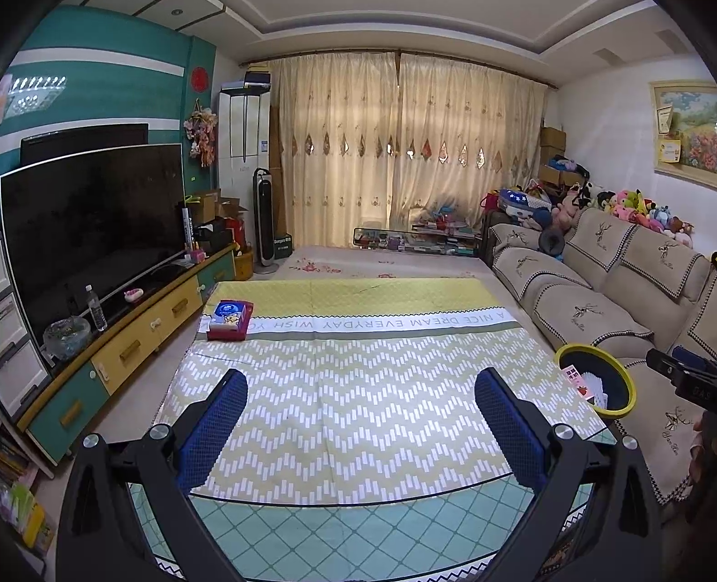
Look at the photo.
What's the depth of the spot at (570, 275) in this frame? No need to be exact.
1.53 metres or so.
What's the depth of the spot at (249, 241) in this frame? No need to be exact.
2.55 metres or so.
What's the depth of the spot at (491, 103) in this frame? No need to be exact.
2.23 metres or so.
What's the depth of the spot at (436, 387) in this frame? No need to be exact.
0.36 metres or so.
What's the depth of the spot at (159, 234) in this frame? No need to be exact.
1.56 metres or so.
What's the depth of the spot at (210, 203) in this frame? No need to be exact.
1.92 metres or so.
